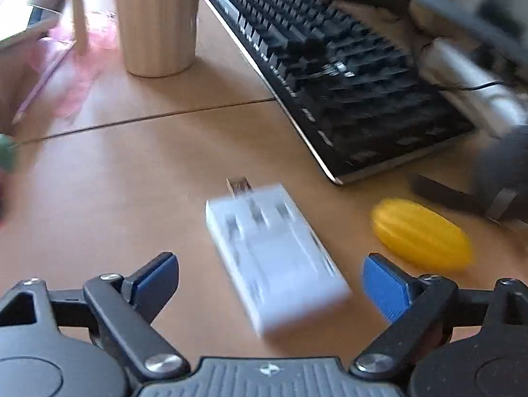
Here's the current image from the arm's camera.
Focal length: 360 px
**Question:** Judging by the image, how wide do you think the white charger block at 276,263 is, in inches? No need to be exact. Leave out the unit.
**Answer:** 2

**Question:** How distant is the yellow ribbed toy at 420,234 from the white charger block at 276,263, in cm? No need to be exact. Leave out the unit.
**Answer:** 9

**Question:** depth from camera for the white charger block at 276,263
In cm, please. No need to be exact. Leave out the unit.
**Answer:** 17

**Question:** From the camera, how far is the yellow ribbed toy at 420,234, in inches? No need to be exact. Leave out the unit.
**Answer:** 8

